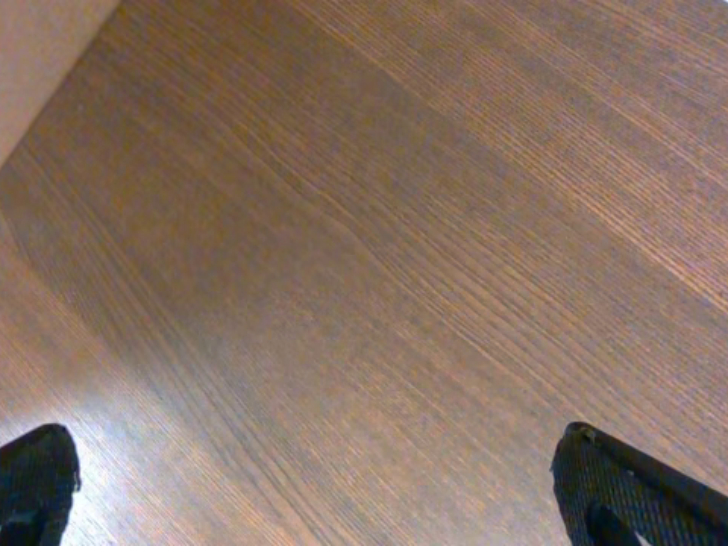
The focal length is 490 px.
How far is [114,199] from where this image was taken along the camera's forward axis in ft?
1.188

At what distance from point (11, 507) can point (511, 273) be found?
0.288m

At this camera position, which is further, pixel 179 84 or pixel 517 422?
pixel 179 84

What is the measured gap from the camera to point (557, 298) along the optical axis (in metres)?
0.311

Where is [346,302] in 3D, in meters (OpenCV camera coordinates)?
(-0.012, 0.020, 0.330)

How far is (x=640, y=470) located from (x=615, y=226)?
265 millimetres

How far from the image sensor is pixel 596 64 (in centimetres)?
32.0

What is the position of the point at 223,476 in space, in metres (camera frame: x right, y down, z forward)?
(-0.097, 0.141, 0.332)

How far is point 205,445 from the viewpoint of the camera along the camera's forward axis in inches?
13.22

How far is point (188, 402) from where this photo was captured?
0.340m

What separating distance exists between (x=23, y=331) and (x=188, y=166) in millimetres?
188

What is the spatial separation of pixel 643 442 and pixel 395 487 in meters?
0.149

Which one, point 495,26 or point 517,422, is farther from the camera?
point 495,26

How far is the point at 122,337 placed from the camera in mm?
352

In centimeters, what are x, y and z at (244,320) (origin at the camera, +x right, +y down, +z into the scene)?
(-8.4, 3.3, 33.9)

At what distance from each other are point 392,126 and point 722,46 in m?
0.200

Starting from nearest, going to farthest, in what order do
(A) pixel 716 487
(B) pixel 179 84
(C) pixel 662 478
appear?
(C) pixel 662 478 < (A) pixel 716 487 < (B) pixel 179 84

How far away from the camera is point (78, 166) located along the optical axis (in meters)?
0.370

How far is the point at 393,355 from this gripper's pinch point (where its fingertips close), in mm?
230

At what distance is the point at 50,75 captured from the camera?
36.9cm

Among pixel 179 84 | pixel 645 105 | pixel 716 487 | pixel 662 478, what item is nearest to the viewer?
pixel 662 478

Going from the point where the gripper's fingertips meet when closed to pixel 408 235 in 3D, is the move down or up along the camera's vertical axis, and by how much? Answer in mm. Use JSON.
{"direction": "up", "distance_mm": 58}

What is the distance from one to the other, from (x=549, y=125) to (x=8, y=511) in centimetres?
33.0

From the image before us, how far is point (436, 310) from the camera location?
321 millimetres

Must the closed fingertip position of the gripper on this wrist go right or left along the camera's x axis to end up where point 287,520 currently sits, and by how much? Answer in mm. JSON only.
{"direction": "left", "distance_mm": 42}

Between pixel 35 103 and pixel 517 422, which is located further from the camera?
pixel 35 103

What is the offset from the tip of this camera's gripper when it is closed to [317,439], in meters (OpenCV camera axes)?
(-0.022, 0.076, 0.230)
